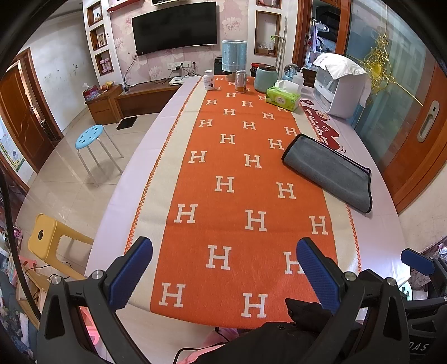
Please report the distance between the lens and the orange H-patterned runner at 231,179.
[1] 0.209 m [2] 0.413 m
2
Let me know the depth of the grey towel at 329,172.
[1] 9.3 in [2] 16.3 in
2
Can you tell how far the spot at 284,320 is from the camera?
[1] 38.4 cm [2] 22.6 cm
2
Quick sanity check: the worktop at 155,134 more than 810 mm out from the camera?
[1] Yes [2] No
2
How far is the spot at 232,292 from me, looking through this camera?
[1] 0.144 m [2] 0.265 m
2
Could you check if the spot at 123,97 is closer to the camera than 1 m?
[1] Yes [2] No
2
